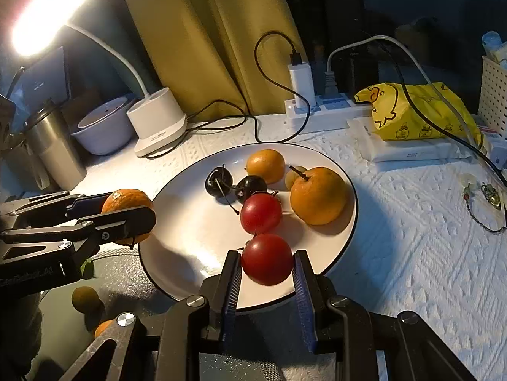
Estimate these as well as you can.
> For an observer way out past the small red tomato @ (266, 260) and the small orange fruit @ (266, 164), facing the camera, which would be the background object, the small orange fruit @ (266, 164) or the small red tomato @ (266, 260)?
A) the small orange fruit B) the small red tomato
B
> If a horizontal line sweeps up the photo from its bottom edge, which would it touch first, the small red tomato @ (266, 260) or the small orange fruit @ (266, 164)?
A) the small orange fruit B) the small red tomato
B
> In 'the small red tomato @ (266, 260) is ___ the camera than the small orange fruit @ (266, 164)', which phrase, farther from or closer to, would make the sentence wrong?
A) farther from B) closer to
A
